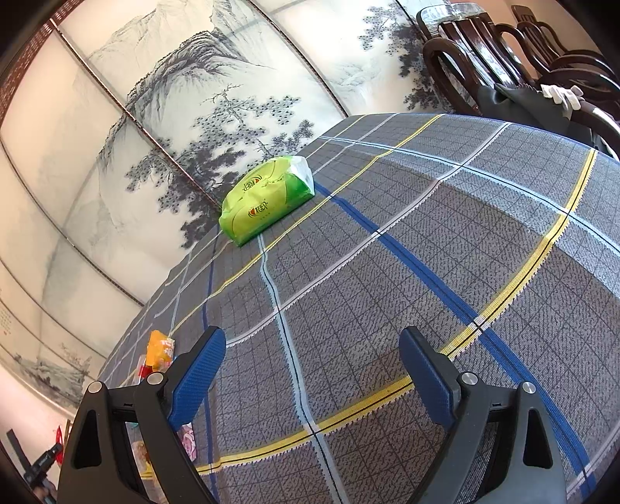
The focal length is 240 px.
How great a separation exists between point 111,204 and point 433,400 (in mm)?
844

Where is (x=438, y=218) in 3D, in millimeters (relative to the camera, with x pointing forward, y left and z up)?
(156, -94, 33)

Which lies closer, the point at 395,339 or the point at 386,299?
the point at 395,339

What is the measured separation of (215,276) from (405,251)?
0.275 m

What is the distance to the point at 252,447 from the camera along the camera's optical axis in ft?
0.393

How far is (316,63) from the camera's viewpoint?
1.809ft

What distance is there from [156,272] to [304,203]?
66.3cm

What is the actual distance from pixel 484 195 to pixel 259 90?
26.05 inches

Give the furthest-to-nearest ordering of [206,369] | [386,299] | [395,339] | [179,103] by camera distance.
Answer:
[179,103] → [386,299] → [395,339] → [206,369]

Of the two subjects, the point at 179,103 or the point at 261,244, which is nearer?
the point at 261,244

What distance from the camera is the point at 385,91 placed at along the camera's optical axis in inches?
25.54

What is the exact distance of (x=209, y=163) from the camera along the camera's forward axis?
59.1cm

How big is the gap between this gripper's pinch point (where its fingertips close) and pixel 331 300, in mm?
45

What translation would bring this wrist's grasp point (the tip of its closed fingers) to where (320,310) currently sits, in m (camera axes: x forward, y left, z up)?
(0.042, -0.005, 0.002)

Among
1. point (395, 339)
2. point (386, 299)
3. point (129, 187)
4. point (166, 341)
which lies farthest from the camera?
point (129, 187)

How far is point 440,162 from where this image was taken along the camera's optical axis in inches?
7.59

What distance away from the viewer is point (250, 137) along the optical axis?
1.977ft

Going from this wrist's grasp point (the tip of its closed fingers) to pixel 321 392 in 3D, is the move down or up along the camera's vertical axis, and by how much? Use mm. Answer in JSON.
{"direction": "down", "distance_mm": 40}

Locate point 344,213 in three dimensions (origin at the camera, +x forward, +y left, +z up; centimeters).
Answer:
(23.4, -3.3, 4.8)

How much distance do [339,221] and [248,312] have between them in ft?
0.412

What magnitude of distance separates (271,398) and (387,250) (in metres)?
0.134

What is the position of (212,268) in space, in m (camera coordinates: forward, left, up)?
(0.365, 0.161, -0.009)

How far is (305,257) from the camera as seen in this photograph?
8.88 inches

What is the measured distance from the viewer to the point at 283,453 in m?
0.109

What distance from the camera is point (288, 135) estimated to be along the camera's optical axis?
64.0cm

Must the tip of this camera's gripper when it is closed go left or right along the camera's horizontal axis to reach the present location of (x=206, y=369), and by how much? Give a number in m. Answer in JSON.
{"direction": "left", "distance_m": 0.044}
